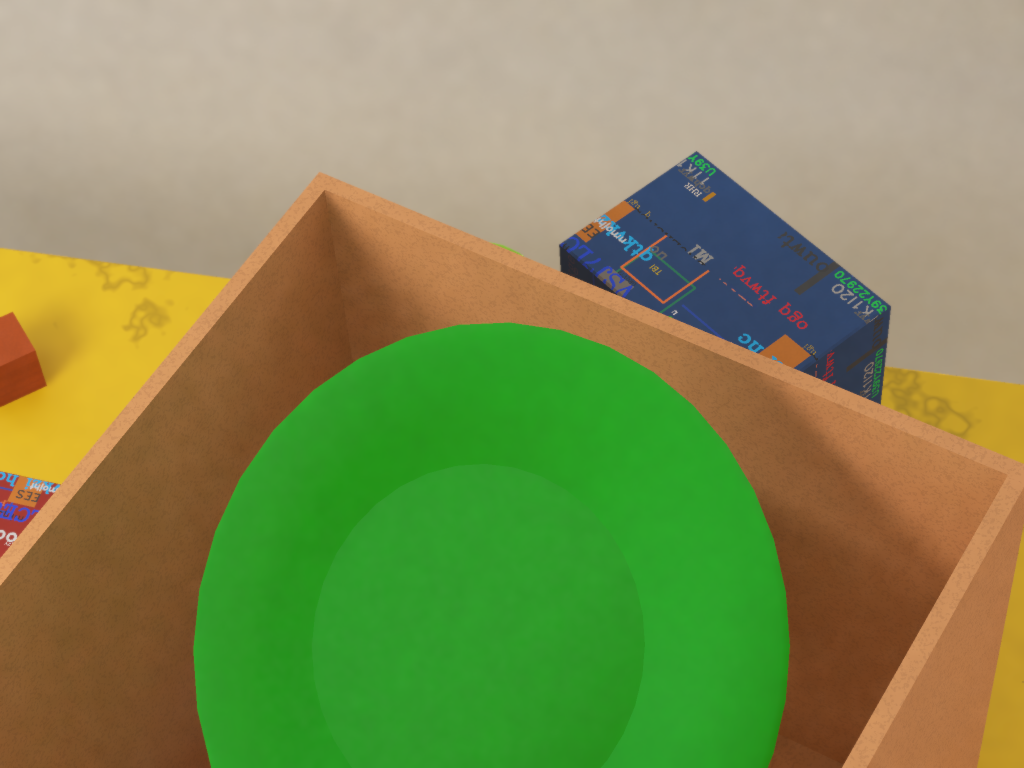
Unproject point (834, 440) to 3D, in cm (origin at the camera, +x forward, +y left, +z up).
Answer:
(80.7, -10.2, -1.8)

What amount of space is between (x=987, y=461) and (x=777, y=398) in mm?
71

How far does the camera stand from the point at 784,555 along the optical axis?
2.863 ft

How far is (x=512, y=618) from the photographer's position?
0.772 metres

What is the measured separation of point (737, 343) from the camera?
866mm

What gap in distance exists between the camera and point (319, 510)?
0.742m

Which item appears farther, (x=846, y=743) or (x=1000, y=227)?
(x=1000, y=227)

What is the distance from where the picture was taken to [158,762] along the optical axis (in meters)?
0.916

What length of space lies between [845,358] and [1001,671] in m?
0.178

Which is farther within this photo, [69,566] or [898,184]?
[898,184]

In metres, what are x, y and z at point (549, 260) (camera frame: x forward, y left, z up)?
(1.344, -0.020, 0.065)

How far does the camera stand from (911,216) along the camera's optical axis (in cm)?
125.7

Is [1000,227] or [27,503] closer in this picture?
[27,503]

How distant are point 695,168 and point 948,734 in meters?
0.224

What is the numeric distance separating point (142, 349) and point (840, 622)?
363mm

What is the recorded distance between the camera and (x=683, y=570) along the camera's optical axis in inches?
31.12

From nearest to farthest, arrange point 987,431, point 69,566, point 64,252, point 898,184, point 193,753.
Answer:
point 69,566 < point 193,753 < point 987,431 < point 898,184 < point 64,252

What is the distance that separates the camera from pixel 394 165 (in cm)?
130.9

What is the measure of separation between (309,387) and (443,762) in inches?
7.56

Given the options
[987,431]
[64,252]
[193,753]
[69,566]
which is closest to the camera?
[69,566]

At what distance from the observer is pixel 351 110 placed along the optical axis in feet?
4.207

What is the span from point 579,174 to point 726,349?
48.8cm

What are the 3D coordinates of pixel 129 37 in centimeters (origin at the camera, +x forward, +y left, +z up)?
(127.4, 19.2, 17.4)
